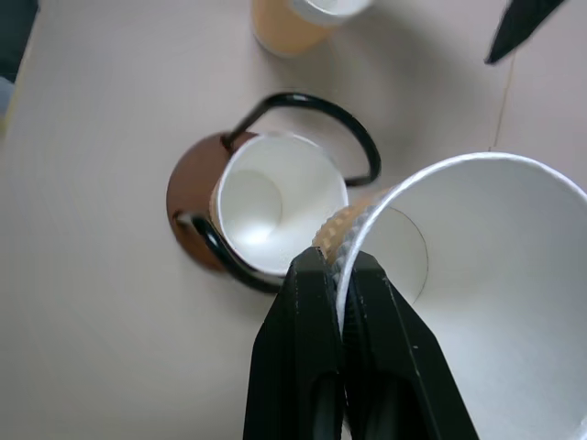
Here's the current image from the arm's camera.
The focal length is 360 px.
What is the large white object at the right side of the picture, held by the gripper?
Cup
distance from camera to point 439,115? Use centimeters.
35.8
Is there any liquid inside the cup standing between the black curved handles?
No, it's empty.
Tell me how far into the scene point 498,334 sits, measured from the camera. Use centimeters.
11.2
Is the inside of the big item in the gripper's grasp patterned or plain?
Plain
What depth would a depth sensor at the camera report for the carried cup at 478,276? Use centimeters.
12.3
